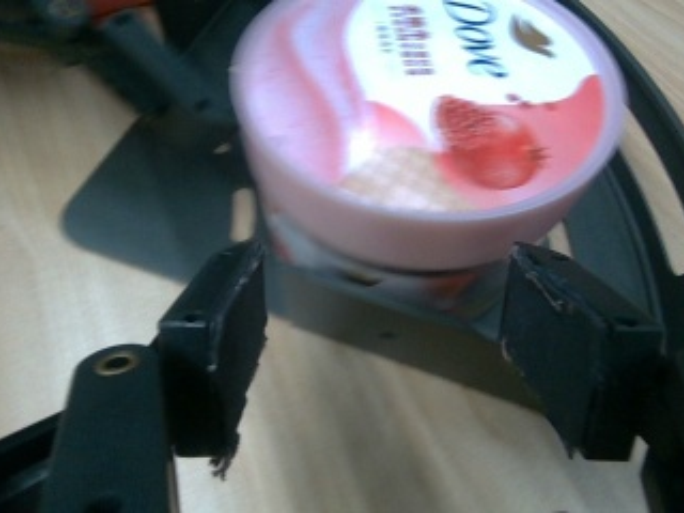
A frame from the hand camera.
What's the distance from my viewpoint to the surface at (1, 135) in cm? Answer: approx. 20.0 cm
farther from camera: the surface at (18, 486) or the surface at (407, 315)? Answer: the surface at (407, 315)
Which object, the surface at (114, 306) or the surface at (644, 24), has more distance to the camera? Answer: the surface at (644, 24)
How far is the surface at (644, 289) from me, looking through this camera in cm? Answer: approx. 16.4 cm
